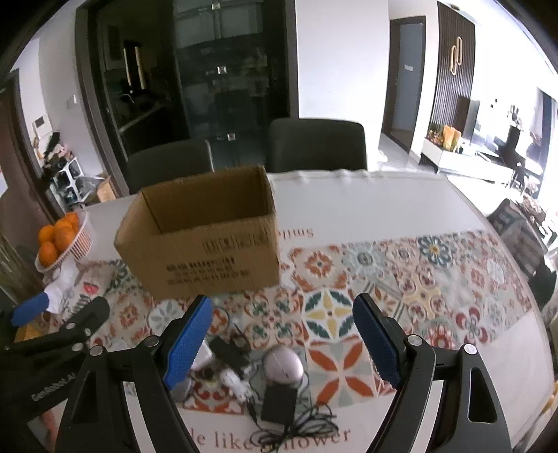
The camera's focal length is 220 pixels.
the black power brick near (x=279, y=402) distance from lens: 20.8 centimetres
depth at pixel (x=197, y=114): 123.3 centimetres
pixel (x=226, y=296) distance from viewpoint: 35.0 centimetres
